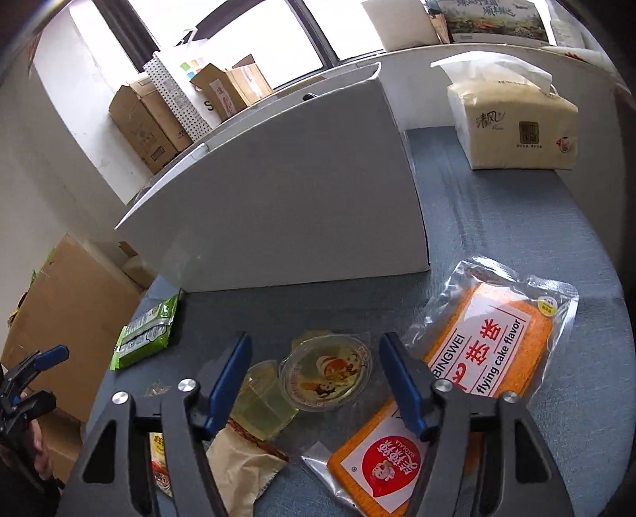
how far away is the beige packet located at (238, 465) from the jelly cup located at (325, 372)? 7.5 cm
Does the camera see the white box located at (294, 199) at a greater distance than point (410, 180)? yep
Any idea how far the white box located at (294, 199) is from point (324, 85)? 20.6 cm
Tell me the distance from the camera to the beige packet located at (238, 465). 9.9 cm
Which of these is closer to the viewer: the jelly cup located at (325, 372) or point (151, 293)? the jelly cup located at (325, 372)
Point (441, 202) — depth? 18.4 cm
